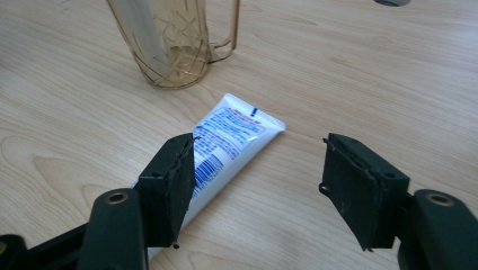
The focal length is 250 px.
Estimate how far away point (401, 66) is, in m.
0.241
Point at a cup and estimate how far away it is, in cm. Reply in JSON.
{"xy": [170, 46], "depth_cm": 20.4}
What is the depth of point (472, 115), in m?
0.204
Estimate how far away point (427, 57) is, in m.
0.247
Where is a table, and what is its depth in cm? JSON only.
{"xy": [362, 73], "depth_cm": 23.8}
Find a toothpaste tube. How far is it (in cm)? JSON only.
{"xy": [229, 140], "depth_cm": 17.3}
